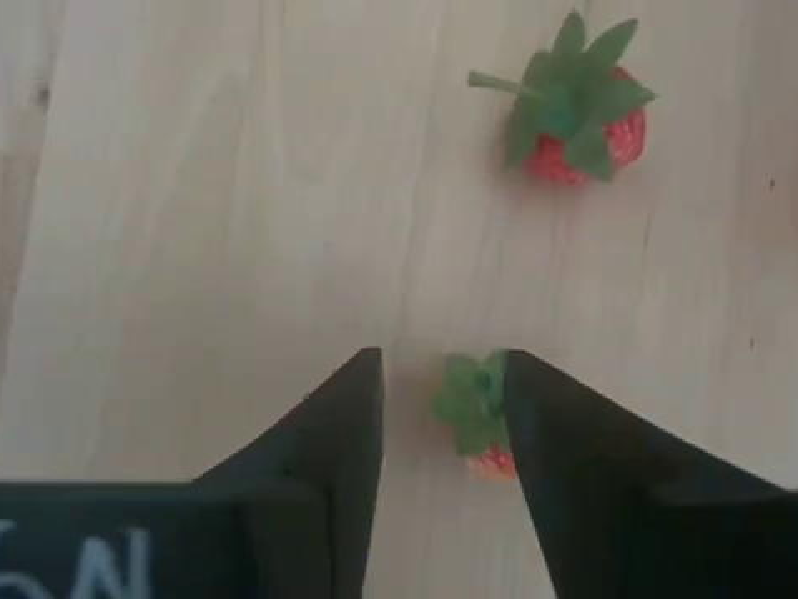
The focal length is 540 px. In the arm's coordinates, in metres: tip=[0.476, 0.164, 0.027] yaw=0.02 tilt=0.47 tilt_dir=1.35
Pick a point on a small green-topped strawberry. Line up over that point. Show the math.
Small green-topped strawberry: at (481, 423)
Going straight down, the gripper lands at: (420, 382)
Error right in the picture: about 0.015 m
Error up in the picture: about -0.009 m
Picture right, in the arm's axes = (cos(yaw), sin(yaw)) = (cos(0.02), sin(0.02)) = (1.000, 0.020)
Picture up, in the arm's axes = (-sin(yaw), cos(yaw)) = (-0.020, 1.000)
Move = error right * picture right + error up * picture up = 0.015 * (1.000, 0.020) + (-0.009) * (-0.020, 1.000) = (0.015, -0.009) m
Target = tip + move = (0.476, 0.164) + (0.015, -0.009) = (0.491, 0.155) m
Length of the move = sqrt(0.015^2 + (-0.009)^2) = 0.017 m
Already lined up (within 0.02 m)? 0.017 < 0.02, so yes
